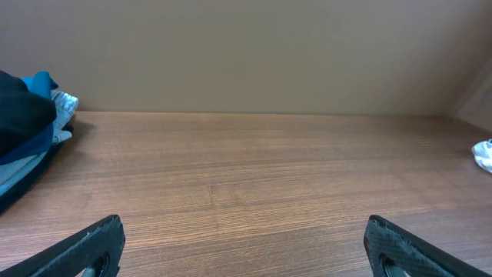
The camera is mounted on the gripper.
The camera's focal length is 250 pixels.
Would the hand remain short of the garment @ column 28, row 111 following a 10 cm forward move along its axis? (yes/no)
yes
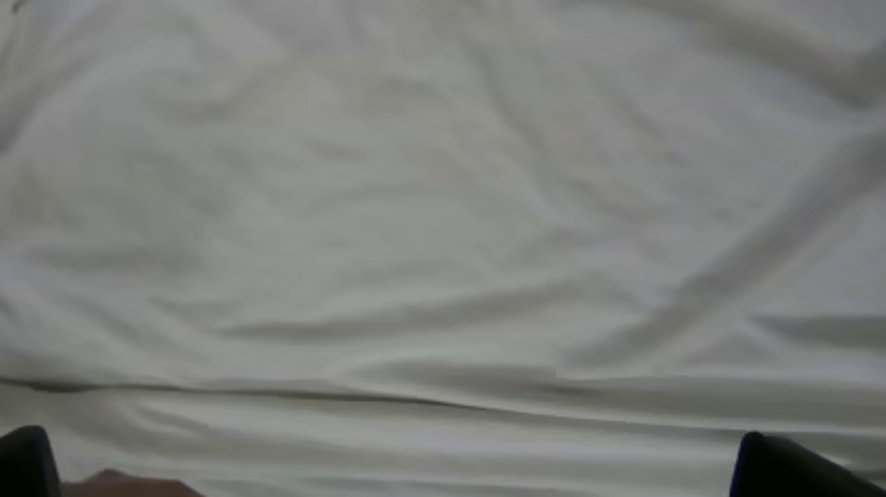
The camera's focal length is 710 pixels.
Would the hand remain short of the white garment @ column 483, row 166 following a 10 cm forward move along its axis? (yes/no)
yes
